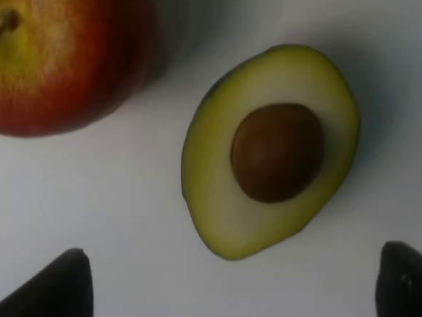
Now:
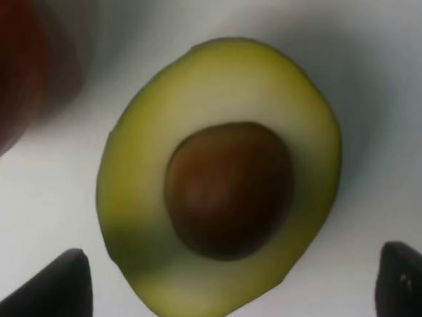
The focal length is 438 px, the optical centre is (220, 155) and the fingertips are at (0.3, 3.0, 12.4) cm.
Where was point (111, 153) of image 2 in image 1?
[200, 116]
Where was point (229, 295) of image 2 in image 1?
[262, 235]
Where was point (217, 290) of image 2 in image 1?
[255, 229]
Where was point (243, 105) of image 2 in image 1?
[297, 92]
